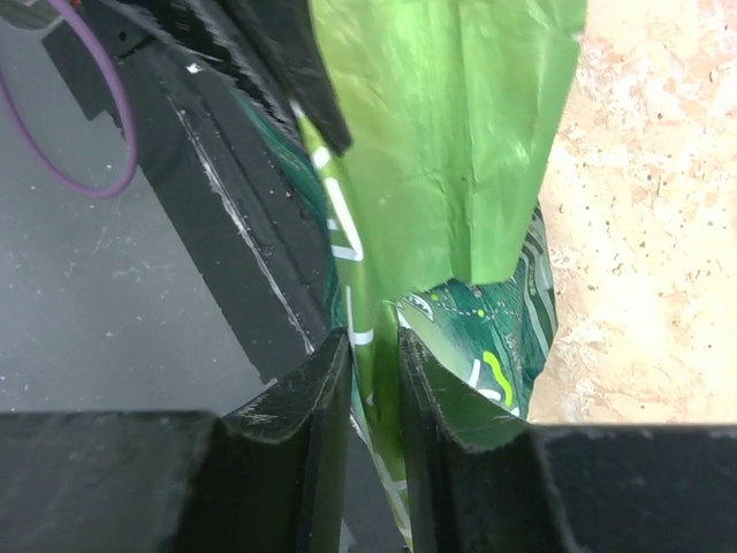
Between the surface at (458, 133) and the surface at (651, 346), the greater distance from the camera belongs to the surface at (651, 346).
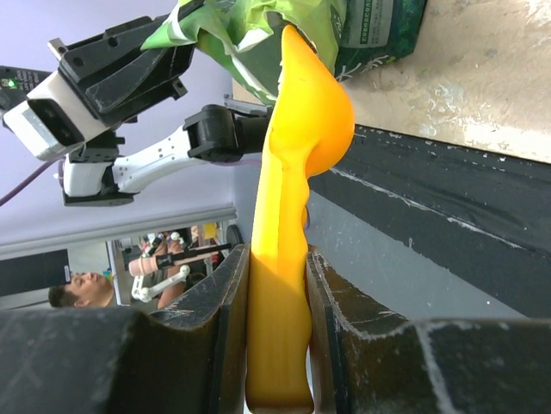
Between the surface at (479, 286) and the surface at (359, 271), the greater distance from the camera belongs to the surface at (359, 271).
